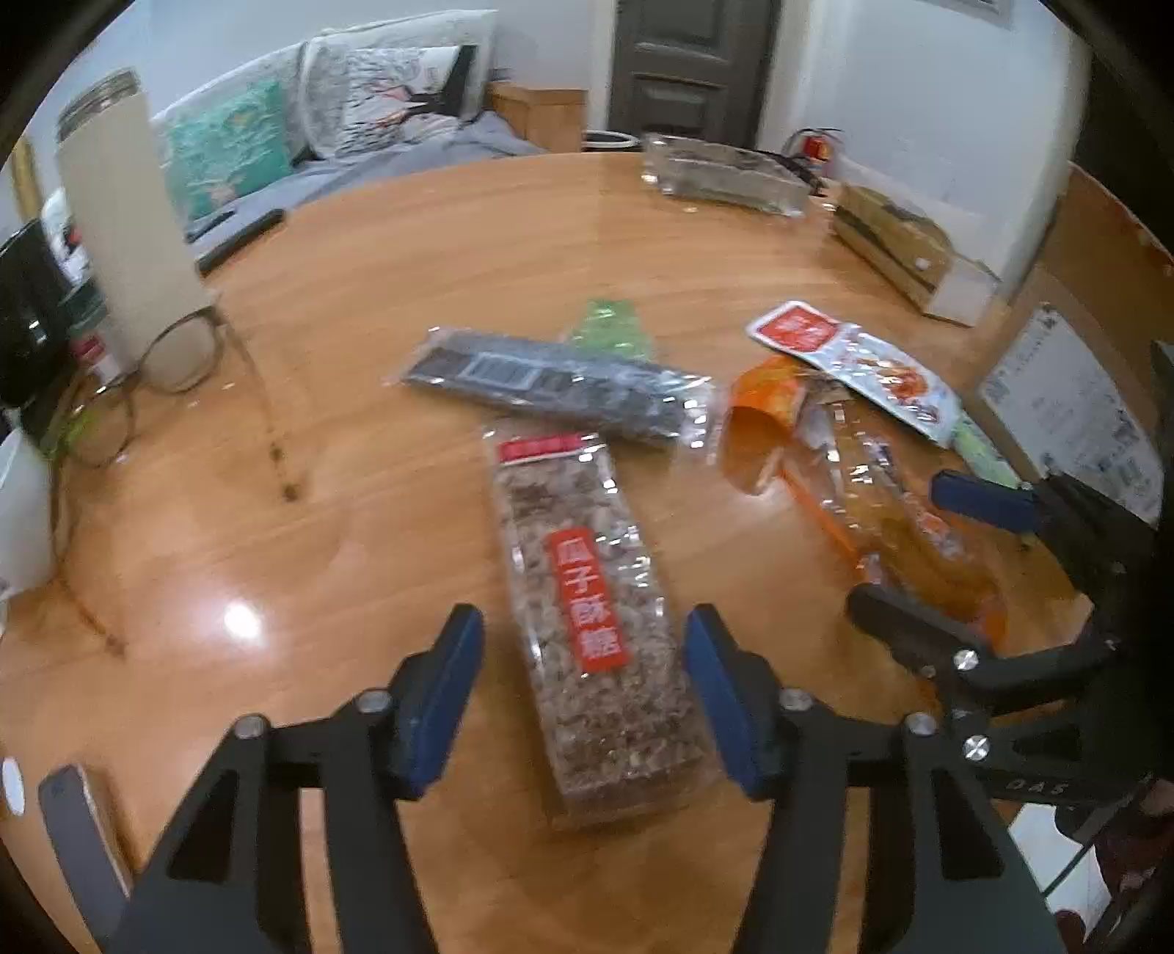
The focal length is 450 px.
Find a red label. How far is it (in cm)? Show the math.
Pixel: (596, 637)
Edges: (562, 606), (607, 593)
Span in the image = √((607 - 562)² + (606 - 593)²) = 47 px
Actual span ≈ 1.3 cm
Depth = focal length × actual span / span in the image = 450 × 1.3 / 47 = 12.4 cm
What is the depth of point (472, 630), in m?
0.11
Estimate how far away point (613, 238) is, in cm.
28.2
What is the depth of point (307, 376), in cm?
18.8
